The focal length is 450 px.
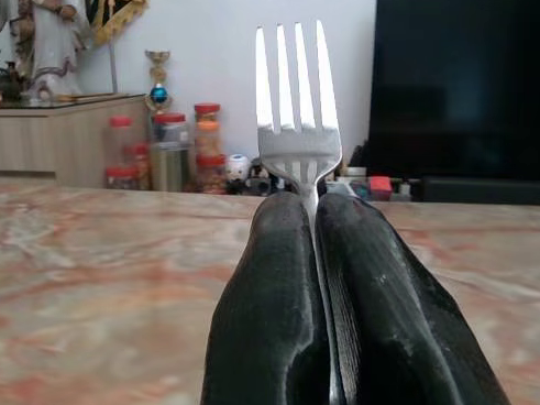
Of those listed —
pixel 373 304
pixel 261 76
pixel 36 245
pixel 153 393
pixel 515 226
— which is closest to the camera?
pixel 373 304

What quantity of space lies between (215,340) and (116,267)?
58.4 cm

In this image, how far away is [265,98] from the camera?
0.137 metres

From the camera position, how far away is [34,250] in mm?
660

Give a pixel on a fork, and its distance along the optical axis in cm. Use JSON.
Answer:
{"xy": [299, 145], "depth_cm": 12.2}

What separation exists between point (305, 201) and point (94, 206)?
2.808ft

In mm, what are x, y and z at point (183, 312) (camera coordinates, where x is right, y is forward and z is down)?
(-99, 505, 123)

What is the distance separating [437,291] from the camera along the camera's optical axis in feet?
0.221

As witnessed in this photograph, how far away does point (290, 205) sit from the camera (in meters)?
0.091

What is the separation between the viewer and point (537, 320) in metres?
0.487

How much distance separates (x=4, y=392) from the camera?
1.253ft

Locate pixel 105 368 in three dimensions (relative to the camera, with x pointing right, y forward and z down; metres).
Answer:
(-0.152, 0.413, 0.152)

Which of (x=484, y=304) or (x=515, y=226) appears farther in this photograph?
(x=515, y=226)

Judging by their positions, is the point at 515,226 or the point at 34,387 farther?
the point at 515,226

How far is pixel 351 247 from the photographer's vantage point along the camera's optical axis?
0.245 ft

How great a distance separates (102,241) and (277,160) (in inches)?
25.22

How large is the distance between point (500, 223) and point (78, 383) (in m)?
0.726

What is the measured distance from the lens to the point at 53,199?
92.2 centimetres
